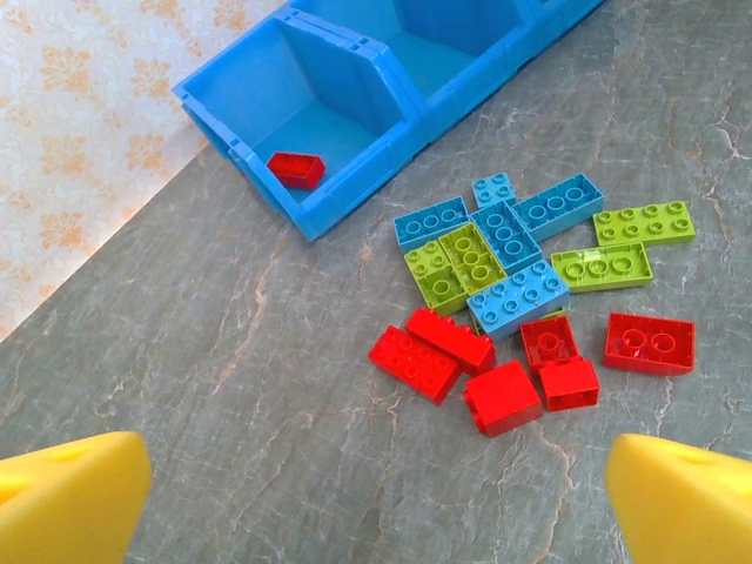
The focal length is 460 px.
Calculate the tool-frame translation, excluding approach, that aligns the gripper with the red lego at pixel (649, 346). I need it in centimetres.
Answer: It's 17 cm right and 9 cm down in the gripper's frame.
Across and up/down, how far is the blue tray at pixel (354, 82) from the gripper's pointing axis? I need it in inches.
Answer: Shift 1 in left and 2 in up.
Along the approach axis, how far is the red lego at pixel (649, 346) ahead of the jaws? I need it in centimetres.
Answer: About 18 cm.
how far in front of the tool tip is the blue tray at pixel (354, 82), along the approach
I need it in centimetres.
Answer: 43 cm from the fingertips.
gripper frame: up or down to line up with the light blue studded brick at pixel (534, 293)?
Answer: Shift down.
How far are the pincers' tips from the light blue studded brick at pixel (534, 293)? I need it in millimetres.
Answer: The gap is 252 mm.
